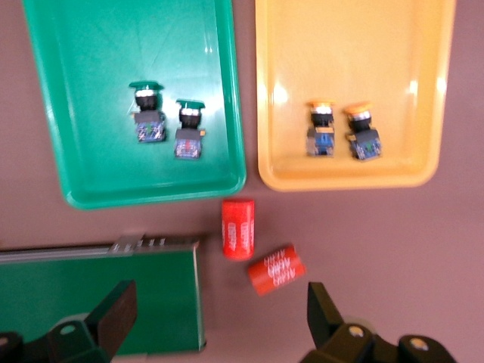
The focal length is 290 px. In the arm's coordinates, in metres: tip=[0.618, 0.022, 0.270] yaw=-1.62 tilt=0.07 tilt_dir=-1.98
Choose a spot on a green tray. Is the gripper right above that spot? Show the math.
Green tray: at (94, 45)
Spot straight below the gripper: (222, 196)
Gap right in the picture ≈ -0.166 m
Gap up in the picture ≈ 0.211 m
Picture right, in the arm's axes = (cos(yaw), sin(yaw)) = (cos(-1.62), sin(-1.62)) = (-0.049, -0.999)
Picture up, in the arm's axes = (-sin(yaw), cos(yaw)) = (0.999, -0.049)
Move = gap right · picture right + gap up · picture up = -0.166 · (-0.049, -0.999) + 0.211 · (0.999, -0.049) = (0.219, 0.155) m
Target = tip + move = (0.618, 0.022) + (0.219, 0.155) = (0.837, 0.177) m
Distance to move = √(0.219² + 0.155²) = 0.268 m
Lined up (within 0.02 m)? 0.268 ≥ 0.02, so no
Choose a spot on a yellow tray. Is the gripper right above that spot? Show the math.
Yellow tray: at (380, 52)
Spot straight below the gripper: (222, 196)
Gap right in the picture ≈ 0.230 m
Gap up in the picture ≈ 0.207 m
Picture right, in the arm's axes = (cos(yaw), sin(yaw)) = (cos(-1.62), sin(-1.62)) = (-0.049, -0.999)
Picture up, in the arm's axes = (-sin(yaw), cos(yaw)) = (0.999, -0.049)
Move = gap right · picture right + gap up · picture up = 0.230 · (-0.049, -0.999) + 0.207 · (0.999, -0.049) = (0.196, -0.240) m
Target = tip + move = (0.618, 0.022) + (0.196, -0.240) = (0.814, -0.218) m
Distance to move = √(0.196² + (-0.240)²) = 0.310 m
Lined up (within 0.02 m)? 0.310 ≥ 0.02, so no
